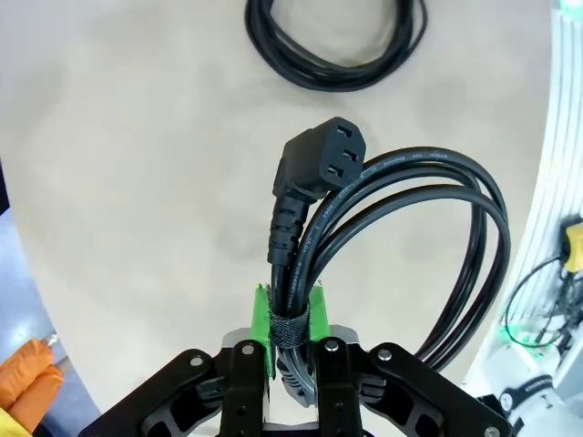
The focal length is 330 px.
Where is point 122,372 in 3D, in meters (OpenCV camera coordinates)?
(-0.240, 0.212, 0.395)

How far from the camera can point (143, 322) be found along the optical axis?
352 mm

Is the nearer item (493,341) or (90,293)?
(90,293)

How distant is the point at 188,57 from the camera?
23.8 centimetres

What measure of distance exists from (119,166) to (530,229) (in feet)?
2.013

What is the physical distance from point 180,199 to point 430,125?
0.233 metres

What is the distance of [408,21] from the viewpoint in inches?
8.44

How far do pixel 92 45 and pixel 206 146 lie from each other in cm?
14.8

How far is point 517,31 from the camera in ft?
0.721

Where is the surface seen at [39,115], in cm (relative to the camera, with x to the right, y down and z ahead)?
(-25.1, -10.9, 24.8)

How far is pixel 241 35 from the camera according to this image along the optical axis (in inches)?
9.12

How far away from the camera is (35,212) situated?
291 millimetres

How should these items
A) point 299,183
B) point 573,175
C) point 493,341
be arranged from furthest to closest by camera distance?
point 493,341, point 573,175, point 299,183

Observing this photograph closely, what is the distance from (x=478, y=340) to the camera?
0.374 m

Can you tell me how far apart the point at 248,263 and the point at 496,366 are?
0.601 m

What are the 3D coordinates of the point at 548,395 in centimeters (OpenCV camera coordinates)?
(49.9, 33.2, 43.0)

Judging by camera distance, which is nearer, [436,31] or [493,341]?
[436,31]

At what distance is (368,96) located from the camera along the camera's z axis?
253mm

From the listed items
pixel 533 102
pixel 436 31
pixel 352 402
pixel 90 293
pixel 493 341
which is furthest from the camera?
pixel 493 341

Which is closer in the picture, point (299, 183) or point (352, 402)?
point (352, 402)

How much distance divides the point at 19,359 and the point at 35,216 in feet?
4.410

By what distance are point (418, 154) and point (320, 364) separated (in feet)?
0.293

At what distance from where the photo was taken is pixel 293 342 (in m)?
0.132
